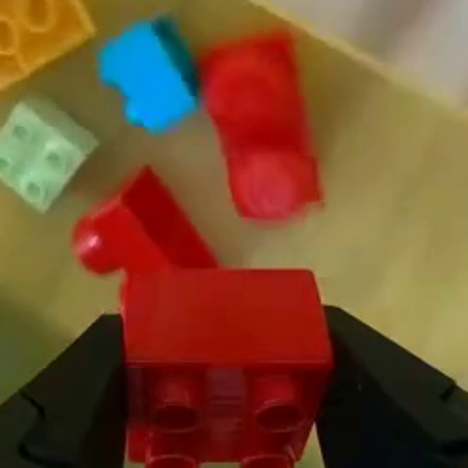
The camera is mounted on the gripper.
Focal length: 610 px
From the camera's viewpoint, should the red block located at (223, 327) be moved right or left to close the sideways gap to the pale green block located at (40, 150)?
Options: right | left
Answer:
left
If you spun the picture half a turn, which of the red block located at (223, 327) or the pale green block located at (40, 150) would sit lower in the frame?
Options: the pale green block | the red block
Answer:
the pale green block
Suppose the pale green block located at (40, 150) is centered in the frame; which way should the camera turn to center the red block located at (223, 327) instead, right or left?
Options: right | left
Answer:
right
